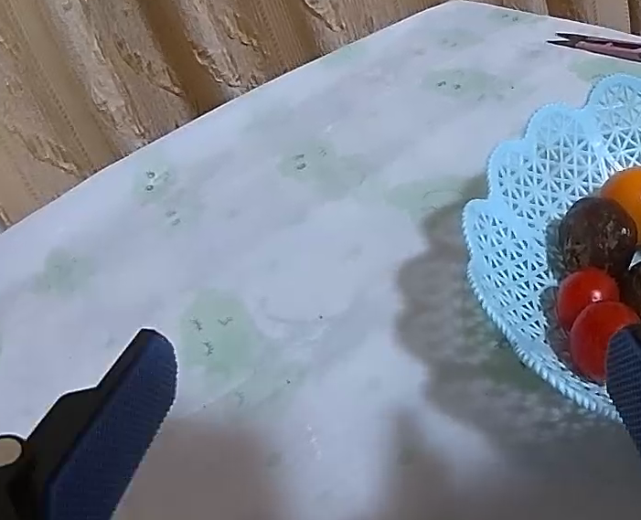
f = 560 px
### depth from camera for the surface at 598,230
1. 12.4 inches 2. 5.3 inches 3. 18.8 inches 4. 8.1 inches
4.

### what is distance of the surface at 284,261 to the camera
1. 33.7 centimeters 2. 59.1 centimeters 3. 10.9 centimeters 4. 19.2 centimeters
1.

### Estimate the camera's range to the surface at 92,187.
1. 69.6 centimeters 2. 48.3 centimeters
2.

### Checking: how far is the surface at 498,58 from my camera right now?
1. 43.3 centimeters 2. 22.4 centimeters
1.

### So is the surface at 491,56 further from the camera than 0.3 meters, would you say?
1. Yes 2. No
1.

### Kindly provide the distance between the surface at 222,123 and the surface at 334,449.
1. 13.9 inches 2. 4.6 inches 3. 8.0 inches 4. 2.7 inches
1.

